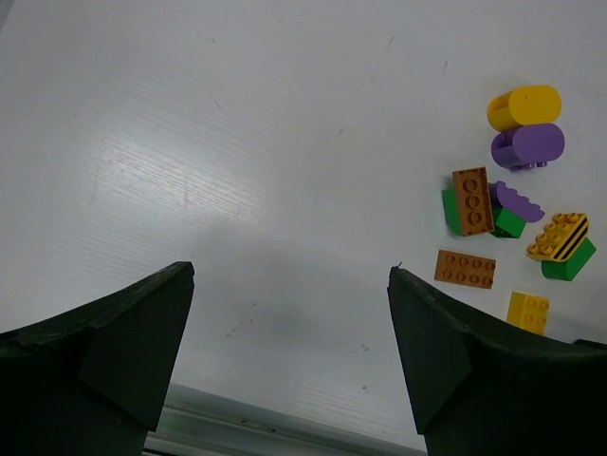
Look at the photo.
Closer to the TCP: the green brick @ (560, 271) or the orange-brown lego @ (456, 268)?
orange-brown lego
